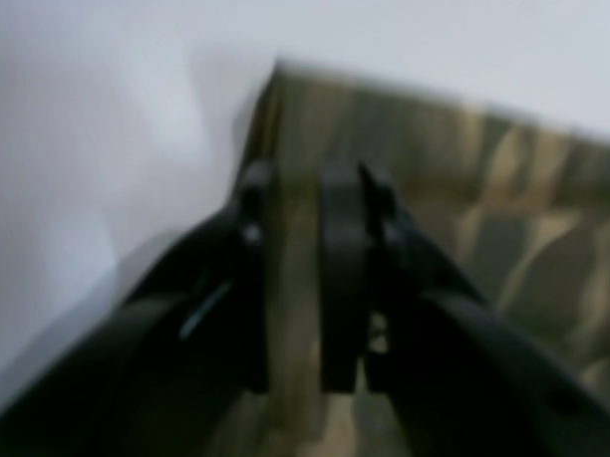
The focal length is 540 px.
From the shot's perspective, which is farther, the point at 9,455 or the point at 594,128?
the point at 594,128

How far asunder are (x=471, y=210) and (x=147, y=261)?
0.09 metres

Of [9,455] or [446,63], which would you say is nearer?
[9,455]

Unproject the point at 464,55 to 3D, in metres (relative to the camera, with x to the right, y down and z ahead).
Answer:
(0.049, -0.053, 0.165)

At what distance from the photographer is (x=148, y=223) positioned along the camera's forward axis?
0.14 metres

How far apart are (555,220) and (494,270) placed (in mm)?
28

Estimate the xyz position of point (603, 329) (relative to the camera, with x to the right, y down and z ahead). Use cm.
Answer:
(8.5, 2.9, 15.3)

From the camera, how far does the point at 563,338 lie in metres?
0.15

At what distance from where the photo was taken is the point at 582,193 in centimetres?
16.6

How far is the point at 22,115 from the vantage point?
0.475 feet

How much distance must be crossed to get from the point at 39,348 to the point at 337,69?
0.362 feet

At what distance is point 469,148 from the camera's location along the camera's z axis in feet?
0.51

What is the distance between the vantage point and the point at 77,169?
0.14 metres

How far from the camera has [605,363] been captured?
15.6 cm

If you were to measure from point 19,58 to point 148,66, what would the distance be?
0.111 feet

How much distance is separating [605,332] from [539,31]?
9.5cm

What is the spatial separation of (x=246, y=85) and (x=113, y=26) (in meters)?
0.04

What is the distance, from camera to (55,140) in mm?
145

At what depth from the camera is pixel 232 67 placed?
6.07 inches

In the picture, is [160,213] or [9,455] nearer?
[9,455]

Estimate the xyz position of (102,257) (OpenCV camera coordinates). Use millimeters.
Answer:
(-53, 8, 141)
